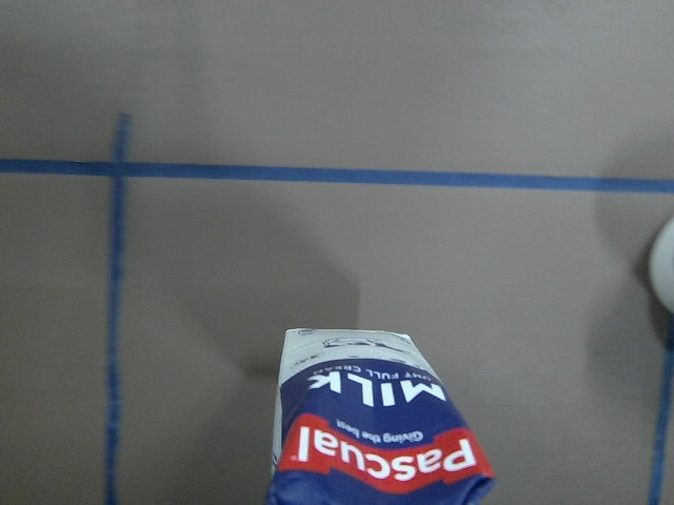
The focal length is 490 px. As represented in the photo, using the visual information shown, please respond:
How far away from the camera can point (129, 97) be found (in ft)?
1.155

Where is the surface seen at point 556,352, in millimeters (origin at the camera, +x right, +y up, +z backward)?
(165, -74, -369)

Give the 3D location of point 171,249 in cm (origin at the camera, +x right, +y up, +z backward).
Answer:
(-12.2, 0.4, -35.9)

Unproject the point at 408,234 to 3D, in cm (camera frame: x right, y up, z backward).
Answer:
(5.2, 1.6, -36.1)

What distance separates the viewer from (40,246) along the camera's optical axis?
0.356m

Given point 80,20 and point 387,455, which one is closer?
point 387,455

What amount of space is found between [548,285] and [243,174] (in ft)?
0.787

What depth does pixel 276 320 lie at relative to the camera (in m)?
0.363

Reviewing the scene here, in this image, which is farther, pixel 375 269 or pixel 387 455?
pixel 375 269

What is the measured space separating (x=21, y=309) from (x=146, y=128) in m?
0.162

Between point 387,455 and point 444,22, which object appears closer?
point 387,455

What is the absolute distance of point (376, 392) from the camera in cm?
19.4

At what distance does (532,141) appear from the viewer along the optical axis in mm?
360

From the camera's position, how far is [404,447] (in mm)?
167

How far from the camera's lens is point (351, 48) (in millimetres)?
353

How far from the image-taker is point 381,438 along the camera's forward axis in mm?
170

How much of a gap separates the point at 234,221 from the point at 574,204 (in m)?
0.251

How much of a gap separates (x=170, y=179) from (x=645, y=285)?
36.2 centimetres

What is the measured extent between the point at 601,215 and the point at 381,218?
0.538ft

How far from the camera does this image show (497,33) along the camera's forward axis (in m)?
0.355

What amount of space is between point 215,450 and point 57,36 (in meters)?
0.323
